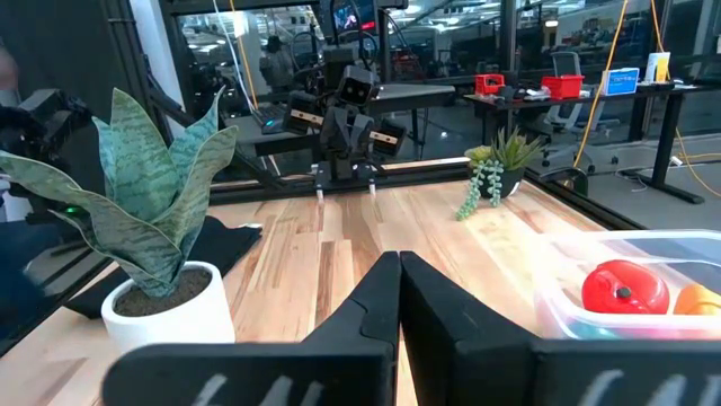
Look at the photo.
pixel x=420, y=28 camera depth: 4077 mm
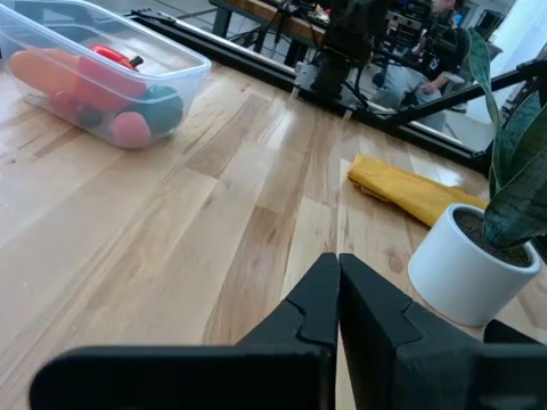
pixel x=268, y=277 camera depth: 290 mm
